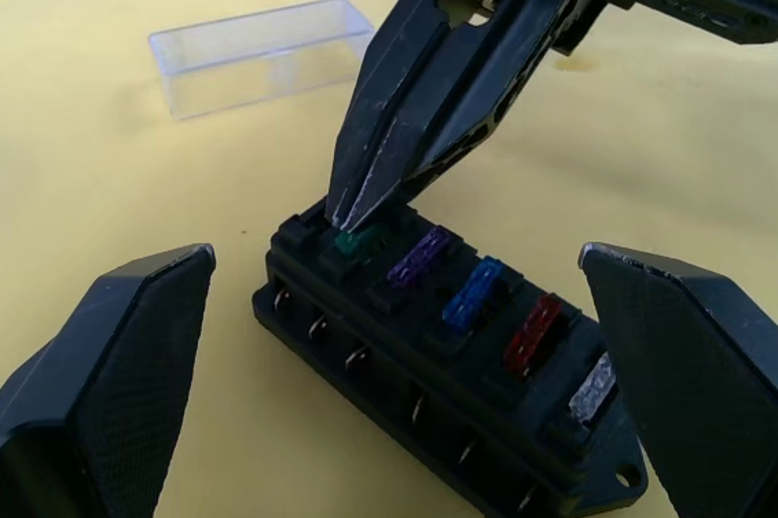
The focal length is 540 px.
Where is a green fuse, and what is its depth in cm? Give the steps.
Pixel: (360, 246)
Endpoints: (339, 250), (383, 239)
Apparent size = √((383 - 339)² + (250 - 239)²) = 45 px
Actual size ≈ 1.1 cm
Depth = focal length · actual size / apparent size = 540 · 1.1 / 45 = 13.2 cm
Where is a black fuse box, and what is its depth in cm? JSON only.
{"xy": [501, 433], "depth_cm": 11.0}
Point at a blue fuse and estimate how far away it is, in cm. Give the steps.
Pixel: (463, 308)
Endpoints: (451, 327), (495, 260)
Apparent size = √((495 - 451)² + (327 - 260)²) = 80 px
Actual size ≈ 1.9 cm
Depth = focal length · actual size / apparent size = 540 · 1.9 / 80 = 12.8 cm
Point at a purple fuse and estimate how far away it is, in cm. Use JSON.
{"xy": [418, 261], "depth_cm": 12.6}
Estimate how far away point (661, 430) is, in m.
0.075
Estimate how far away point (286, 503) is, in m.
0.119
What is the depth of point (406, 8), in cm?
12.4
